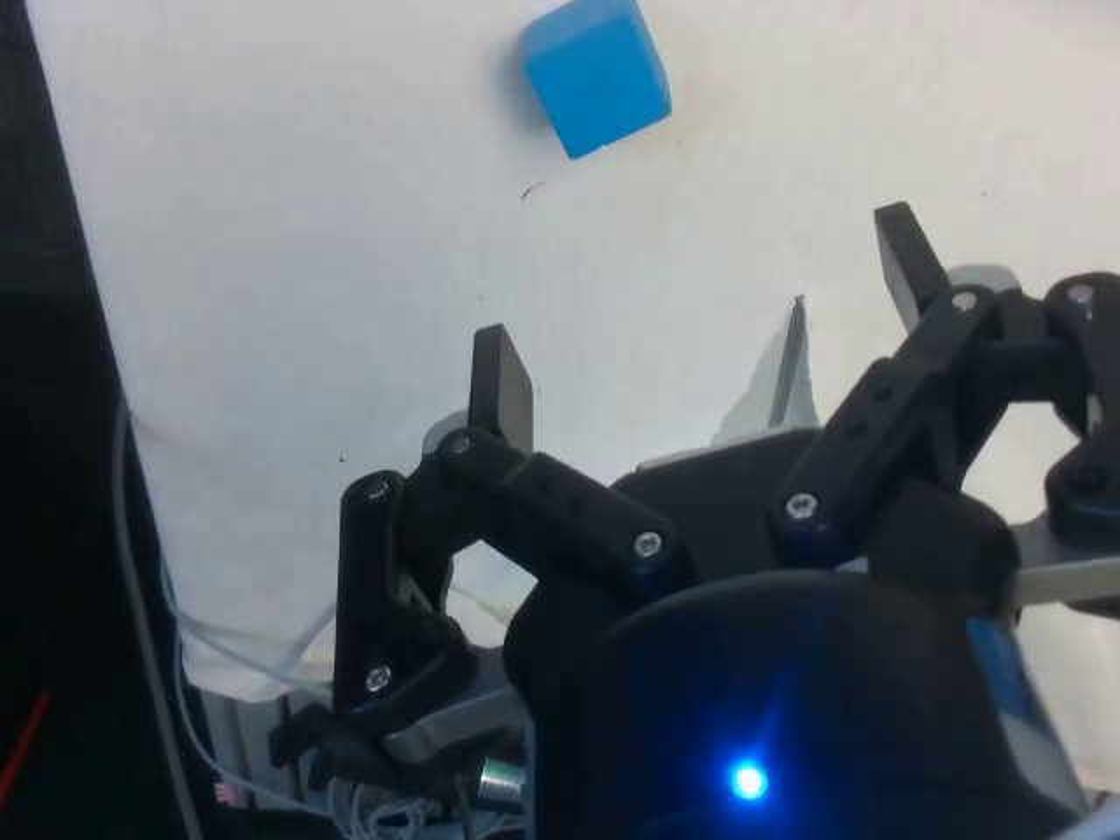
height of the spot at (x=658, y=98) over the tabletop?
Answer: 5.3 centimeters
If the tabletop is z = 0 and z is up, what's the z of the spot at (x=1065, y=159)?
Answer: 0.0 centimeters
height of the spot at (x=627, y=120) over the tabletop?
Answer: 5.2 centimeters
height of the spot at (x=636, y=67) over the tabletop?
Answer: 5.3 centimeters
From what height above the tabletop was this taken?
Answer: 50.5 centimeters
